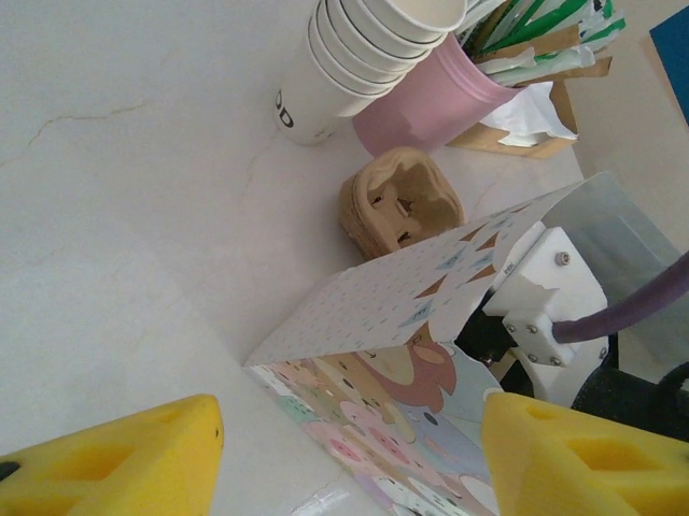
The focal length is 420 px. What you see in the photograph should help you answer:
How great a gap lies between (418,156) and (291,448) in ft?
0.921

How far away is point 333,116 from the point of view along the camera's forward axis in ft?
1.213

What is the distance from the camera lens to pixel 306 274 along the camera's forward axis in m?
0.393

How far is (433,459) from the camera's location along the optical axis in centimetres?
21.0

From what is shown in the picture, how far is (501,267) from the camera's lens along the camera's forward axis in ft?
0.480

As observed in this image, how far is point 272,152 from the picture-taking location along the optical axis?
40.8cm

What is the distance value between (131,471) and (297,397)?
240 mm

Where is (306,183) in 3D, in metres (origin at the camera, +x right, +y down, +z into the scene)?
(-0.038, -0.073, 0.418)

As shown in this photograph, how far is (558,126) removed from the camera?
0.575 m

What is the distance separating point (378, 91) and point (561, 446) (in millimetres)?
317

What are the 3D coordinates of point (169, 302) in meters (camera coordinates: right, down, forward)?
(-0.137, 0.035, 0.329)

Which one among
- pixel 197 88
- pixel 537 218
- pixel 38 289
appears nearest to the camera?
pixel 537 218

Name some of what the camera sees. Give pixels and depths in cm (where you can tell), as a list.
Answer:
- bag (398, 306)
- cardboard carrier (397, 203): 42.2 cm

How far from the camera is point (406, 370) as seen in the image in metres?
0.161

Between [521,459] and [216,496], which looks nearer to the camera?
[521,459]

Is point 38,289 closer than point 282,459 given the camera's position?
Yes

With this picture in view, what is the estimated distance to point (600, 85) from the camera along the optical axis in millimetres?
695

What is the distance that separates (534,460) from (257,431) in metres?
0.305
